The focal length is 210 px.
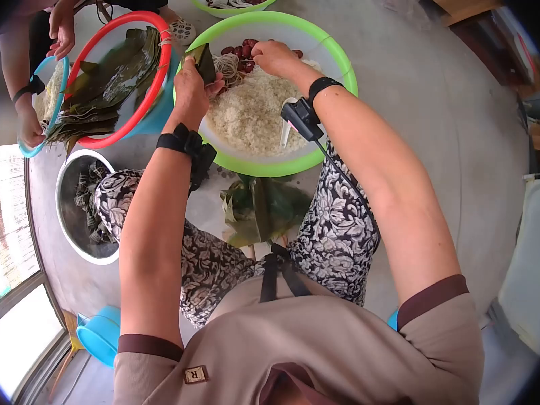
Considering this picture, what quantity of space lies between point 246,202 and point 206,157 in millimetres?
448

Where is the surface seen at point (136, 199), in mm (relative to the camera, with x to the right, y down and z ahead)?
(-167, -5, 222)

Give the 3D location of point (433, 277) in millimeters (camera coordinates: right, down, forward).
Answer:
(150, 67, 135)

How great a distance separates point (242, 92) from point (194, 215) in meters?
0.552

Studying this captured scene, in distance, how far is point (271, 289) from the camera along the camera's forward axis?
0.323 metres

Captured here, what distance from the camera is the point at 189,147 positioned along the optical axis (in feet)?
0.867

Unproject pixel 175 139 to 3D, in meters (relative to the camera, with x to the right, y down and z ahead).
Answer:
(-0.124, -0.083, 0.243)

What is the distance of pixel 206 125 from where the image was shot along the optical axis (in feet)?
1.383

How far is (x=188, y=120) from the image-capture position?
26.2 centimetres

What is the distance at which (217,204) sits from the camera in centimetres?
75.8

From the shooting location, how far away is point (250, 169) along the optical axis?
0.393m

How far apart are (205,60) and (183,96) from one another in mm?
101

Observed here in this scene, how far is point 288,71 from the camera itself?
0.274 m

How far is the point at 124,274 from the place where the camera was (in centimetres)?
19.0

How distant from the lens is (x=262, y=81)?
39.0 cm

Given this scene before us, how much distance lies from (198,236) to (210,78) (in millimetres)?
294
